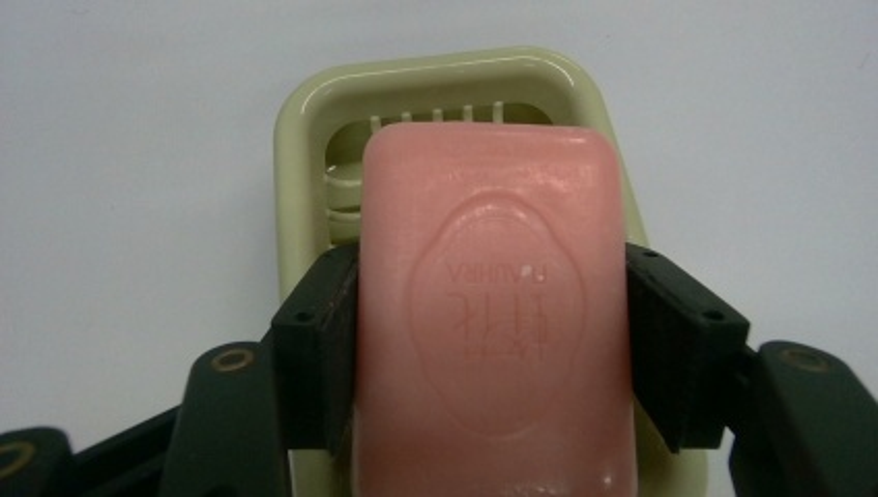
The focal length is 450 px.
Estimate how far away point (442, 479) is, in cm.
7.4
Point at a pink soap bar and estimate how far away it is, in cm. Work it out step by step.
Position in the image: (491, 402)
Opposite edges: (361, 309), (626, 309)
Size in pixels = 626 − 361 = 265 px
Real size ≈ 4.8 cm
Distance = focal length × real size / size in pixels = 450 × 4.8 / 265 = 8.2 cm
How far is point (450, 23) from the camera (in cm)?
16.1
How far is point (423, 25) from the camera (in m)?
0.160
